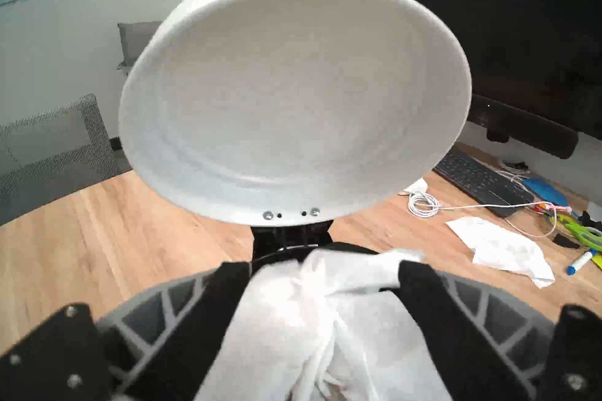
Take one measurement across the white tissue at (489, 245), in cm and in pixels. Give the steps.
Physical span ≈ 19.1 cm
Opposite edges: (454, 232), (551, 269)
Apparent span = √((551 - 454)² + (269 - 232)²) = 104 px
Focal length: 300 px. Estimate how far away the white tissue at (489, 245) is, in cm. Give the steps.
Distance = focal length · physical span / apparent span = 300 · 19.1 / 104 = 55.1 cm
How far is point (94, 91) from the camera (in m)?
1.862
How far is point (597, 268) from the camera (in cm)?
53.5
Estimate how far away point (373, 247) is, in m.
0.553
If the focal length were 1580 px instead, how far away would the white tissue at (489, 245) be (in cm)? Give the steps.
Distance = focal length · physical span / apparent span = 1580 · 19.1 / 104 = 290.2 cm
